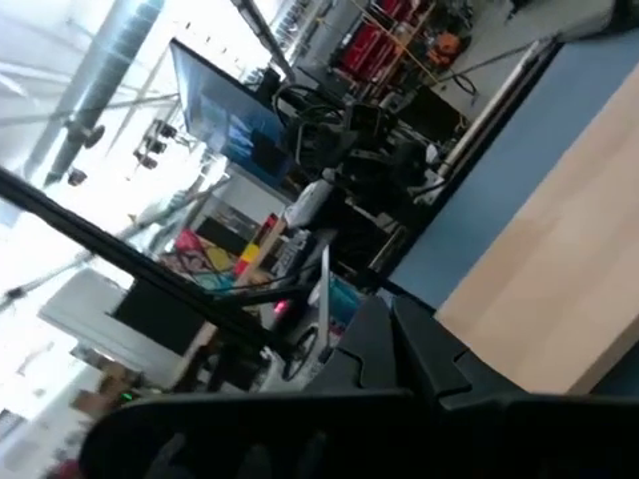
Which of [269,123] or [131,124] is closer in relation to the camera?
[269,123]

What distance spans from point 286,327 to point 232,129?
0.844m

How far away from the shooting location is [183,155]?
4038 millimetres

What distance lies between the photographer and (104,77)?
339.9 cm

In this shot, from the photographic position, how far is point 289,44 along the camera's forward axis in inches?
163.00

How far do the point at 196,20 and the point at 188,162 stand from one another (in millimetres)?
1248

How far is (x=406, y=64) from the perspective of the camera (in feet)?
14.212

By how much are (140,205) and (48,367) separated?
1450mm

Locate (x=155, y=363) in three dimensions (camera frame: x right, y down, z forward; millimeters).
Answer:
(-1243, 948, 3345)

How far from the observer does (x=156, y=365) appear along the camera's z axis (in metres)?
3.346

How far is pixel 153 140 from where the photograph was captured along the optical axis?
13.000ft

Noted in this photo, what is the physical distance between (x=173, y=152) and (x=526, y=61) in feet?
12.178

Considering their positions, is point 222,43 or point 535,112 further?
point 222,43

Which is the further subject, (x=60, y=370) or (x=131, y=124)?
(x=131, y=124)

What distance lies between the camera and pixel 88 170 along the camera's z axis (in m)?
3.685

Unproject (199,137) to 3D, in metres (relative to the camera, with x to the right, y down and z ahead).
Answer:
(-0.418, -0.356, 1.538)

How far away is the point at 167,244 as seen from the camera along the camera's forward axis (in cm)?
390.6

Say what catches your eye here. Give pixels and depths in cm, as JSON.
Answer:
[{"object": "shelf", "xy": [638, 226], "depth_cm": 25.6}]
